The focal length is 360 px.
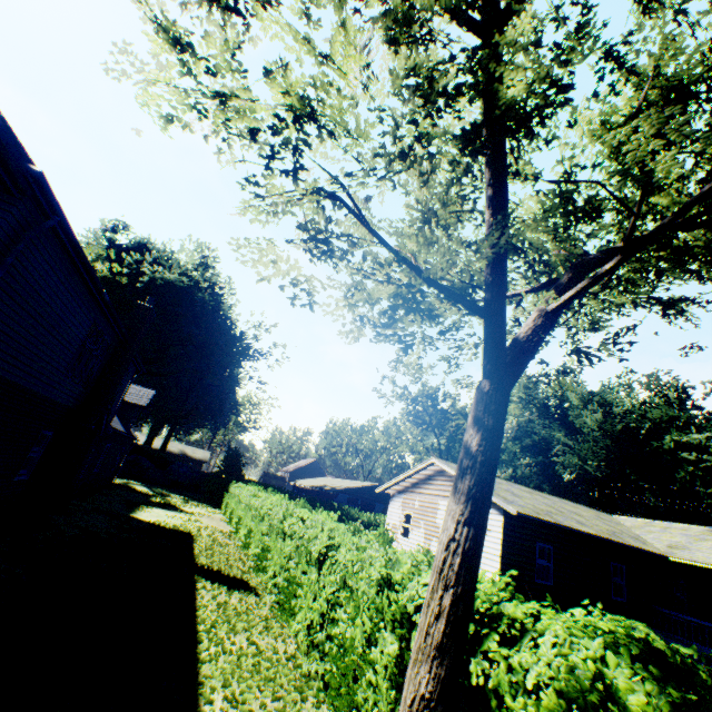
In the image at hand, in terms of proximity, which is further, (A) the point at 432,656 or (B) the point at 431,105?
(B) the point at 431,105

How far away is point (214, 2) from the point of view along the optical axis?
11.5 ft

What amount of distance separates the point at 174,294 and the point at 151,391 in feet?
74.4

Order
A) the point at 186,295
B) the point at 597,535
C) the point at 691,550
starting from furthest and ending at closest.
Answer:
the point at 186,295, the point at 691,550, the point at 597,535

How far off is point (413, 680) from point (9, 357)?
10473 mm

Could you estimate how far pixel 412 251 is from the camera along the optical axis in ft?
16.7

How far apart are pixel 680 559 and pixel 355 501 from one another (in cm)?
3151

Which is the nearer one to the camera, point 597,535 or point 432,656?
point 432,656

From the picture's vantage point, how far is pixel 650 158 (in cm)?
612

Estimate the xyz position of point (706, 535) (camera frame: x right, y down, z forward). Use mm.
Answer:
(19349, 9904, 19625)

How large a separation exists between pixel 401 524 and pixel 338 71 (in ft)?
76.2

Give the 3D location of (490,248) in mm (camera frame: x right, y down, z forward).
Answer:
(1833, -1468, 4867)

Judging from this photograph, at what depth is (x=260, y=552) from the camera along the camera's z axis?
477 inches

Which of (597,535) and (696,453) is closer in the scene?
(597,535)

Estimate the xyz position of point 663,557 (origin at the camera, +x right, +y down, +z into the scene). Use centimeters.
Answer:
(1665, 1093, 1927)

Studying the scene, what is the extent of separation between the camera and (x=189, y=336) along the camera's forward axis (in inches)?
1860

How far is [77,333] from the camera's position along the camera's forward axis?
11312mm

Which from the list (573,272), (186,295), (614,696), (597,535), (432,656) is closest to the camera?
(614,696)

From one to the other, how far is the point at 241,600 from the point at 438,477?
45.8 ft

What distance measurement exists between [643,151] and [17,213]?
9.63 meters

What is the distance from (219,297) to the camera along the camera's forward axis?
5047 cm

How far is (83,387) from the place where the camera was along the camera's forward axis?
44.6 ft

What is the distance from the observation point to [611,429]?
59.4m
